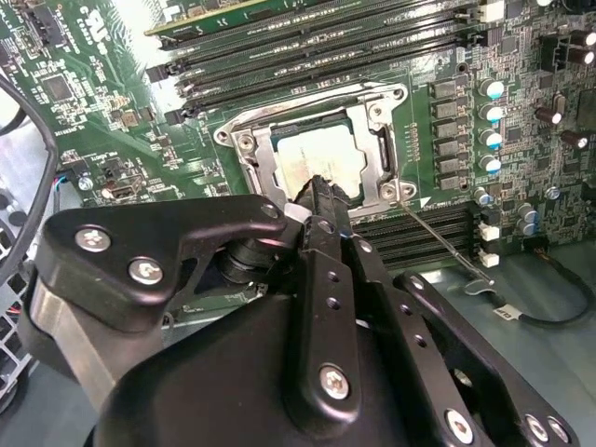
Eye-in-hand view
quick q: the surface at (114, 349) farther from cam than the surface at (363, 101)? no
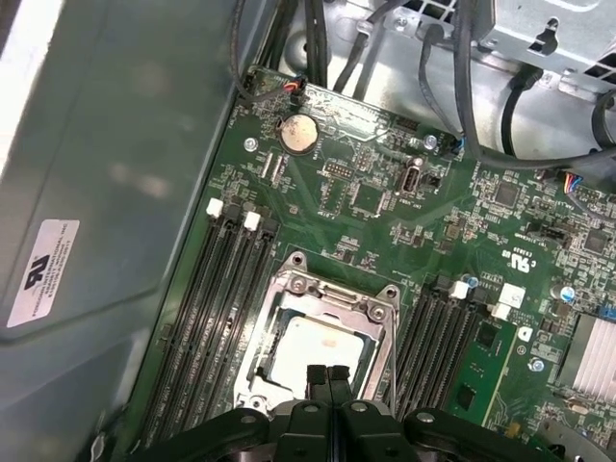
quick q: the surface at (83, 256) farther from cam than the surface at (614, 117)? no
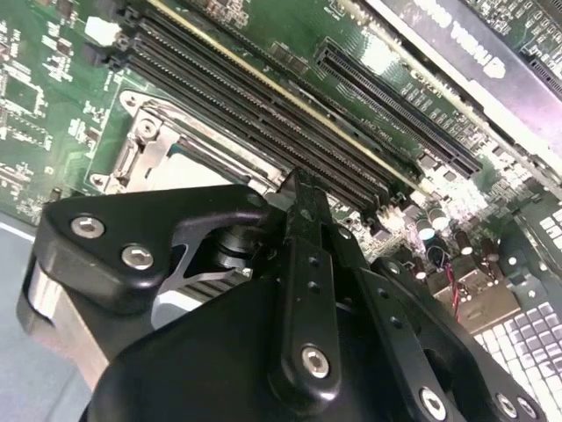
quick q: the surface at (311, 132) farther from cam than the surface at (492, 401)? yes
